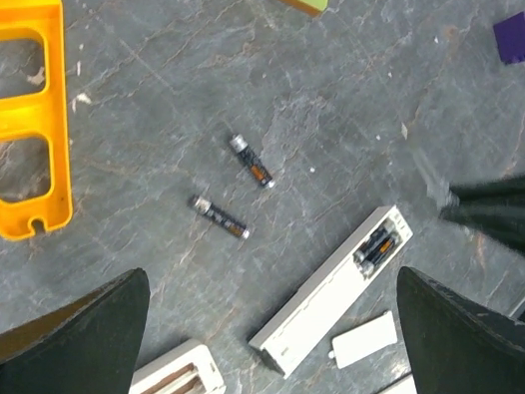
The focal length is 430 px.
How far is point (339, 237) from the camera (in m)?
0.330
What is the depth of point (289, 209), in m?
0.310
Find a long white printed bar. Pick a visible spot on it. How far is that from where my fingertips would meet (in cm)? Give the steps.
Where the fingertips would meet: at (270, 277), depth ~ 14.9 cm
Long white printed bar: at (285, 341), depth ~ 27.8 cm
Ahead = object depth - fingertip depth = 27.8 - 14.9 = 12.9 cm
Right of the fingertips ~ 0.8 cm
Down from the fingertips ~ 5.7 cm
Distance = sqrt(ahead**2 + right**2 + down**2) = sqrt(12.9**2 + 0.8**2 + 5.7**2) = 14.1 cm
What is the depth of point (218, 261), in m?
0.283
